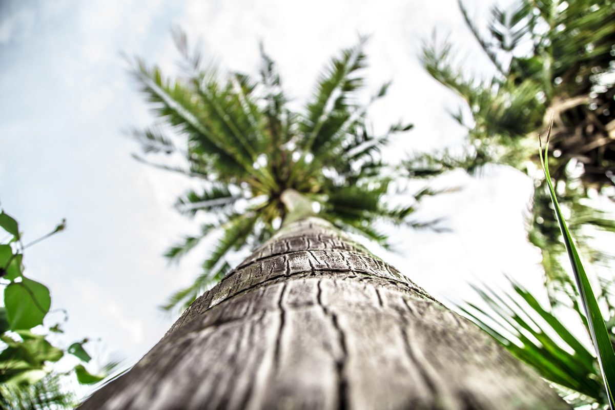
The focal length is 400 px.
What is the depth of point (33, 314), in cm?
55.6
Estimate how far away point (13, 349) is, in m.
0.704
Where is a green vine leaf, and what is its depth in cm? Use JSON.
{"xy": [26, 304], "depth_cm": 55.2}
